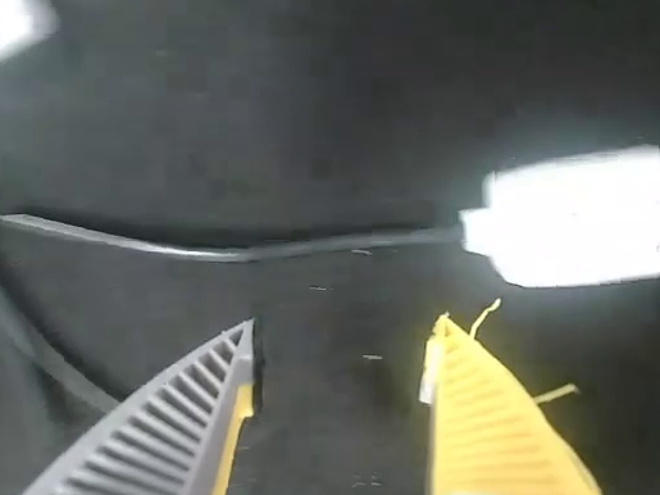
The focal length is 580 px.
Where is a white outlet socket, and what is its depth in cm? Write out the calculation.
Pixel: (587, 217)
Edges: (576, 155), (593, 285)
Apparent span = √((593 - 576)² + (285 - 155)²) = 131 px
Real span ≈ 3.7 cm
Depth = focal length · real span / apparent span = 580 · 3.7 / 131 = 16.4 cm
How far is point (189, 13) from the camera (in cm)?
15.4
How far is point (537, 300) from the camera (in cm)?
18.0
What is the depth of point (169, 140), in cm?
16.5
